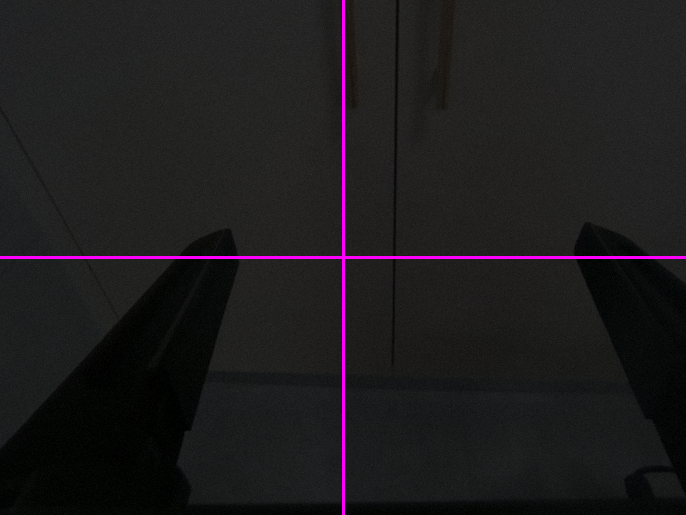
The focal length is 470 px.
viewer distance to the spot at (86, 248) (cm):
61.2
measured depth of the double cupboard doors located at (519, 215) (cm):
52.2
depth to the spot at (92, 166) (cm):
53.2
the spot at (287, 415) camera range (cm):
81.0
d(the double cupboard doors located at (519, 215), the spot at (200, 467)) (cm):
62.3
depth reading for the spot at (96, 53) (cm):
44.9
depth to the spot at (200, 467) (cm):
75.4
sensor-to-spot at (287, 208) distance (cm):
54.4
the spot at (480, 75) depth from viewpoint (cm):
42.4
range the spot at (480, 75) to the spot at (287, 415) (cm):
62.9
